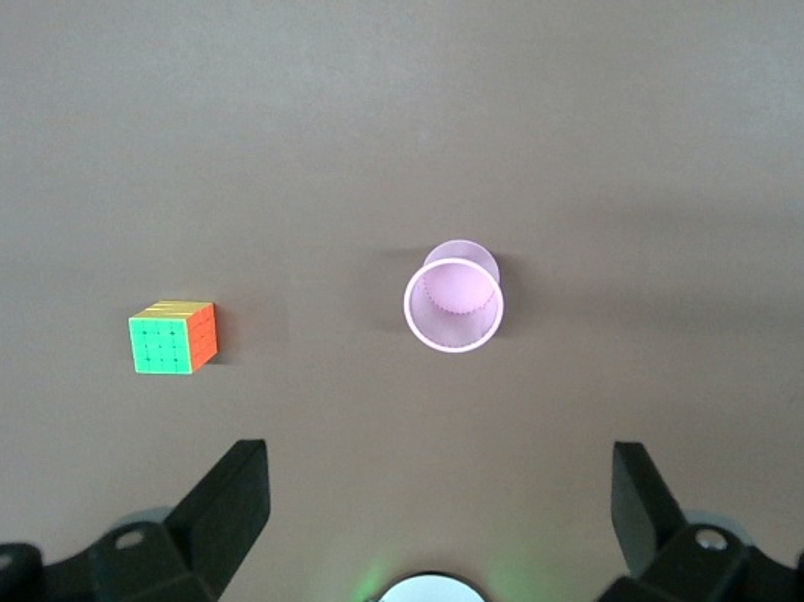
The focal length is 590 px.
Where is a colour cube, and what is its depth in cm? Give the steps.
Position in the image: (173, 335)
Edge pixels: (170, 302), (176, 373)
Size in the image = √((176 − 170)² + (373 − 302)²) = 71 px
Physical size ≈ 7.7 cm
Depth = focal length × physical size ÷ size in the image = 590 × 7.7 ÷ 71 = 64.0 cm
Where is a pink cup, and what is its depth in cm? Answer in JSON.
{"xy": [451, 300], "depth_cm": 62.2}
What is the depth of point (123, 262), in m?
0.644
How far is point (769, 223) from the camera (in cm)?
60.5
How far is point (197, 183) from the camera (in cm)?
62.1
